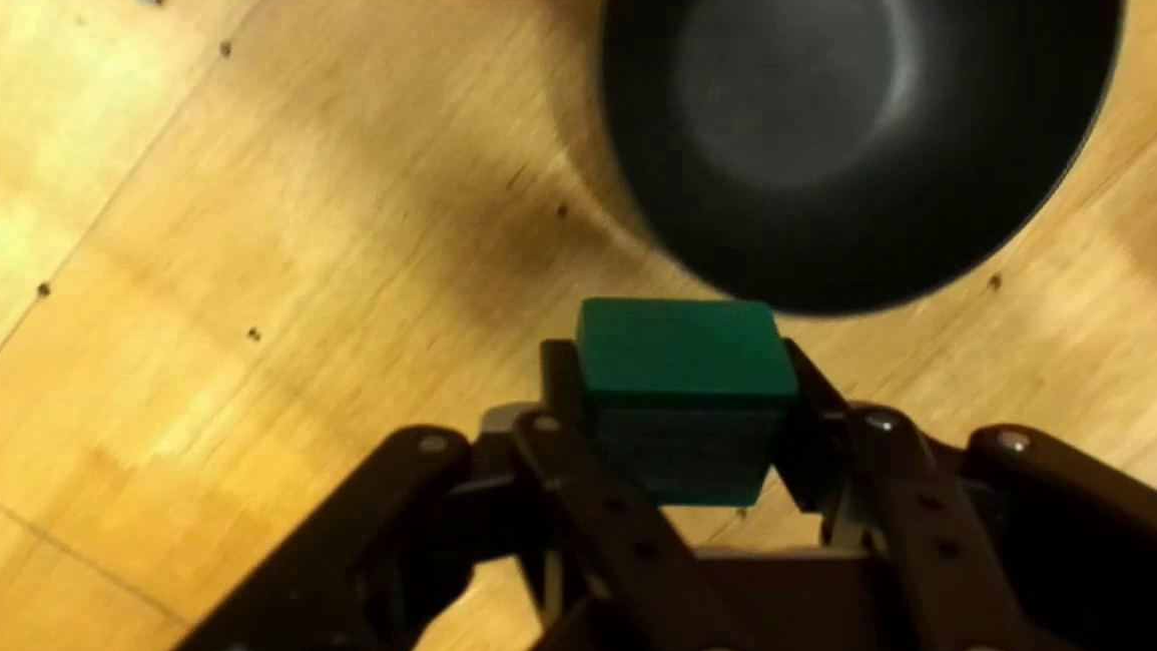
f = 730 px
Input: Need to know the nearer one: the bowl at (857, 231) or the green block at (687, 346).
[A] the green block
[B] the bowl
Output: [A]
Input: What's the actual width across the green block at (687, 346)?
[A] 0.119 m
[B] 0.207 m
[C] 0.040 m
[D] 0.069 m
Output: [C]
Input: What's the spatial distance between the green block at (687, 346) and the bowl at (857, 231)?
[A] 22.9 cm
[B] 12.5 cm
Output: [A]
